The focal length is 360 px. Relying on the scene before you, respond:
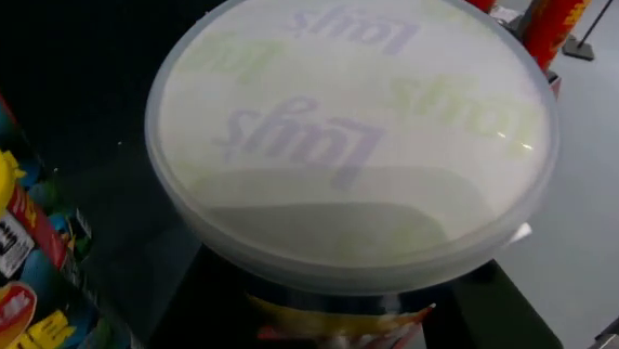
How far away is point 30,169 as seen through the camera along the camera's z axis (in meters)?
0.24

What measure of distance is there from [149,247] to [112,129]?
0.539ft

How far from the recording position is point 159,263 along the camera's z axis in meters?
0.32

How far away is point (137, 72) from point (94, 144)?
0.10 metres

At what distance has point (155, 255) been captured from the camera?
32.8cm

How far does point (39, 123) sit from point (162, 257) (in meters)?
0.19

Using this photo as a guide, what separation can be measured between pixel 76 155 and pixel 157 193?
108 mm

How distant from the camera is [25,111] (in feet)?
1.12

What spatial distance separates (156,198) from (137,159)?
7.3 centimetres

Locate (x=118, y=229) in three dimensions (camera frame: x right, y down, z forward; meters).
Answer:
(-0.191, 0.055, 0.346)

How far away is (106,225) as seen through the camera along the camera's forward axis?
0.35 m

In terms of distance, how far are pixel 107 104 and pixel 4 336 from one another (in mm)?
325

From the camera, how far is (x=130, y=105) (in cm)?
41.4

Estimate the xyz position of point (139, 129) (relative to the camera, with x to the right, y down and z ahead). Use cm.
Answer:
(-21.2, -5.6, 43.6)

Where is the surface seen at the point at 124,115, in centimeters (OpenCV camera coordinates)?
(-21.8, -7.0, 41.5)

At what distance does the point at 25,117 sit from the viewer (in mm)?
344

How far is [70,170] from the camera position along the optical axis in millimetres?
394

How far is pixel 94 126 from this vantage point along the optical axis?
395mm
